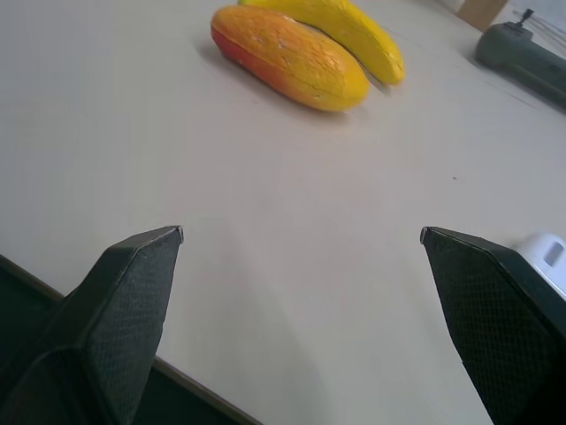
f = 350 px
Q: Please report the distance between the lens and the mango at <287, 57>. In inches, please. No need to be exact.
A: The distance between the lens and the mango at <287, 57> is 9 inches.
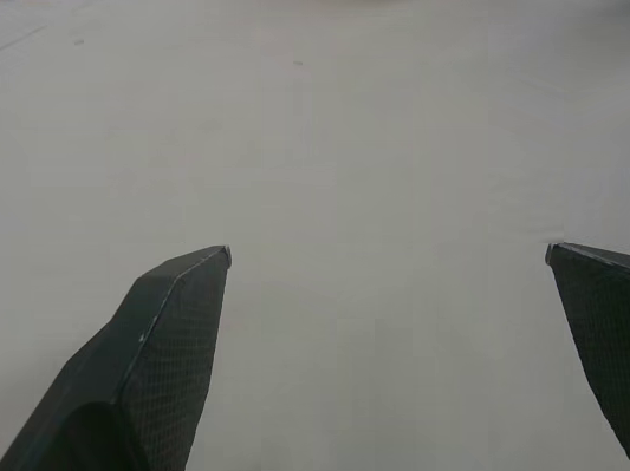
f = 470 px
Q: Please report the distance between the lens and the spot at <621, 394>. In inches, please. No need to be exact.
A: The distance between the lens and the spot at <621, 394> is 3 inches.
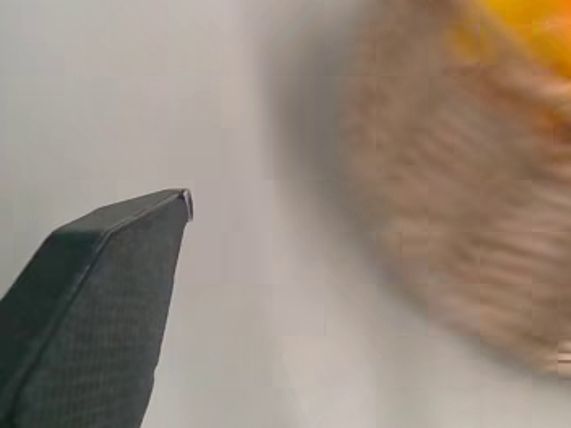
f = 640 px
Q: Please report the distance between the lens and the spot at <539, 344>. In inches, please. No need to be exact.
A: The distance between the lens and the spot at <539, 344> is 8 inches.
